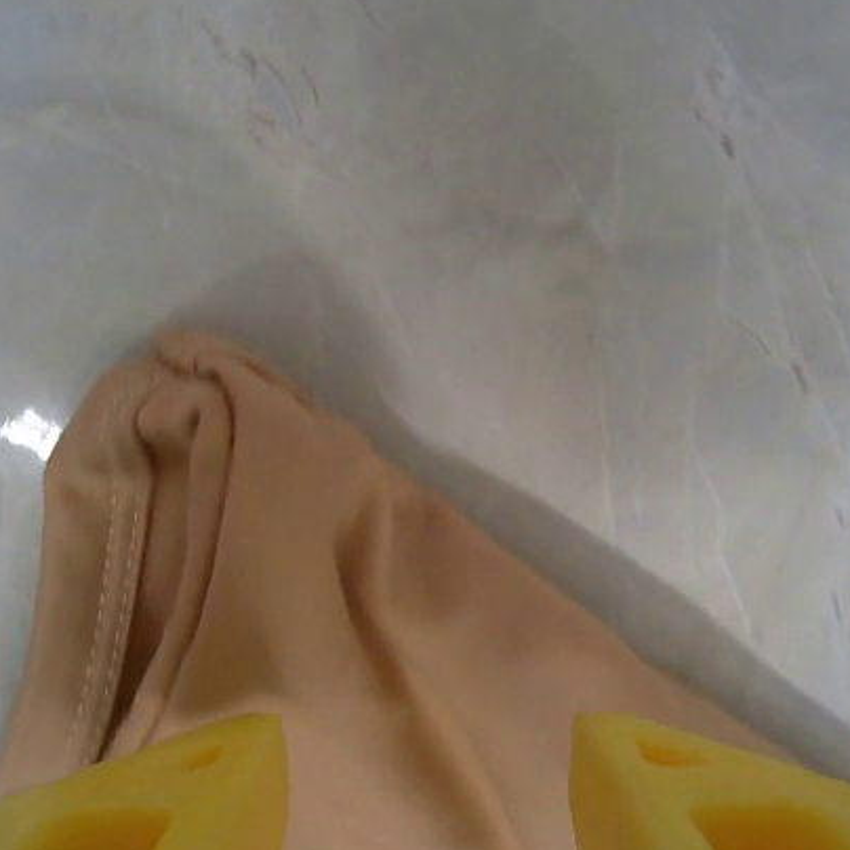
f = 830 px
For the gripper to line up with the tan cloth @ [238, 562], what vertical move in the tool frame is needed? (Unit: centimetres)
1.2 cm up.

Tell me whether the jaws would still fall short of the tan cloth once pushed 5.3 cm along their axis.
Nope.

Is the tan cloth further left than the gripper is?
Yep.

